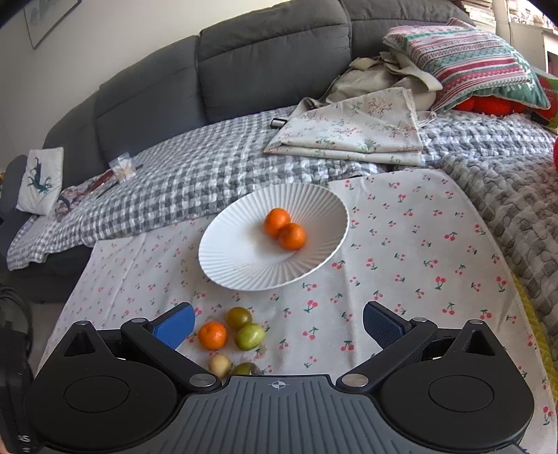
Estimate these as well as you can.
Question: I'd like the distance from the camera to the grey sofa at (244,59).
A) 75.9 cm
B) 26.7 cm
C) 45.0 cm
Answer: A) 75.9 cm

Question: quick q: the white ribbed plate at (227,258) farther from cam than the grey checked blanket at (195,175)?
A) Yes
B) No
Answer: B) No

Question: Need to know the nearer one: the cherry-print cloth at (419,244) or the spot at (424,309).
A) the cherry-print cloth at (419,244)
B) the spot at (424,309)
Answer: B) the spot at (424,309)

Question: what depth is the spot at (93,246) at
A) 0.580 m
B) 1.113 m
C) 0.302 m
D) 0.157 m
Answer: A) 0.580 m

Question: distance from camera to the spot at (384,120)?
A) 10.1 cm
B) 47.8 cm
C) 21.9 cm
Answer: B) 47.8 cm

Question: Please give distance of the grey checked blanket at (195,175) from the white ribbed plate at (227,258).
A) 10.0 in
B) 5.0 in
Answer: A) 10.0 in

